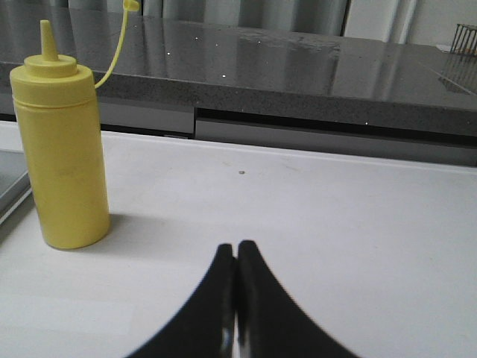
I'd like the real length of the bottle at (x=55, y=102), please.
200 millimeters
